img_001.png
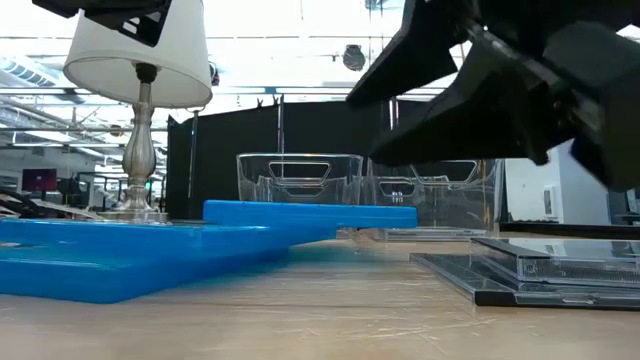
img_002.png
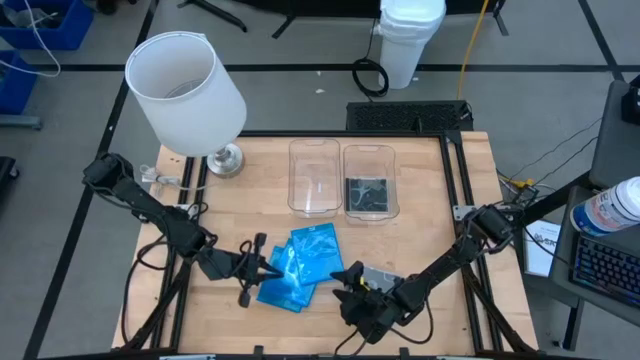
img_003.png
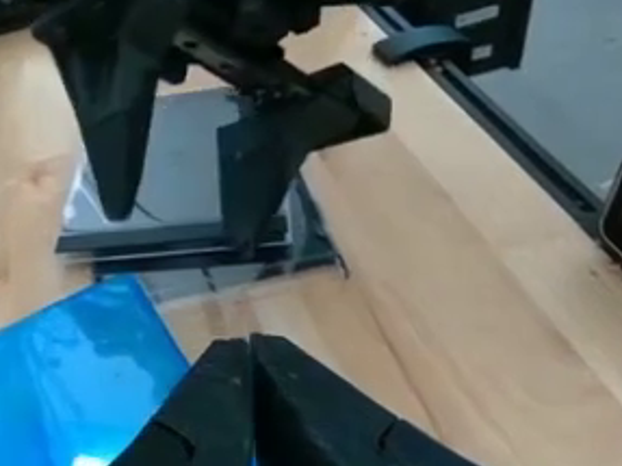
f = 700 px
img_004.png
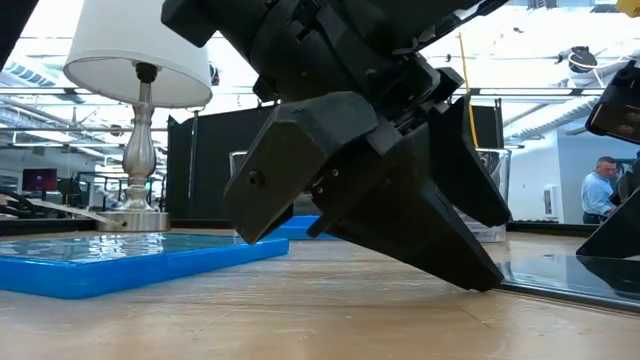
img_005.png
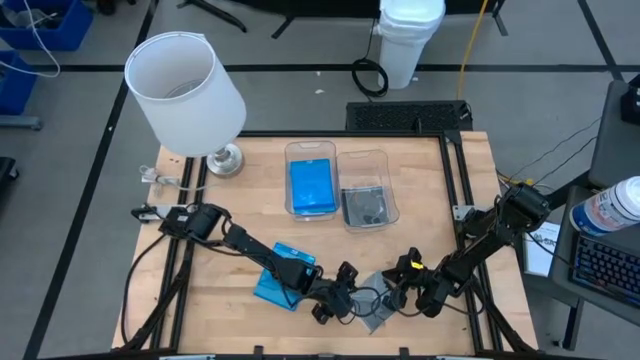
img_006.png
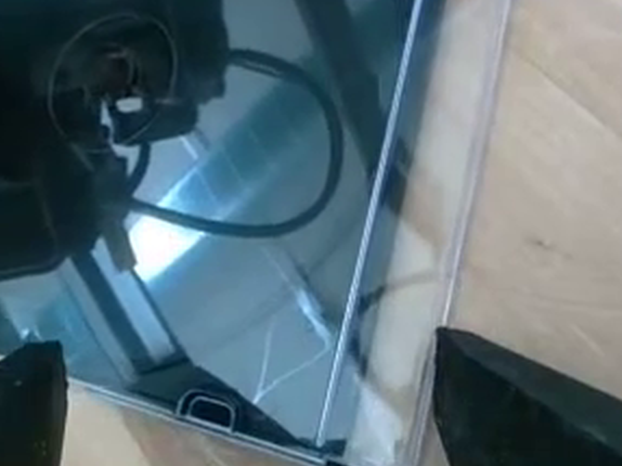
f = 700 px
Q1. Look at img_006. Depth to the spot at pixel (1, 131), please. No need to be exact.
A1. The depth is 152 mm.

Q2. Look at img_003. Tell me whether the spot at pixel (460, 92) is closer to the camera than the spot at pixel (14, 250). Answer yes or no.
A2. no

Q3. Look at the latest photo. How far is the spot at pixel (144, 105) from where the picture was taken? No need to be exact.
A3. It's about 145 mm away.

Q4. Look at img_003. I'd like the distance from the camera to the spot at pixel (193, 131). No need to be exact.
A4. The camera is 419 mm from the spot at pixel (193, 131).

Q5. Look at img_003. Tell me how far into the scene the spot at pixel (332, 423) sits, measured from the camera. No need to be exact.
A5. That's 76 mm.

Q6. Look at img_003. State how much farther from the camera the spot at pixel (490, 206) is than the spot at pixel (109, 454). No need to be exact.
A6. Approximately 132 mm.

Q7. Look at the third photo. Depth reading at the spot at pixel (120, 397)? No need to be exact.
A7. Approximately 262 mm.

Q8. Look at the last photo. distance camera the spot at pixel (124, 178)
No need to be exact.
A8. Looks like 143 mm.

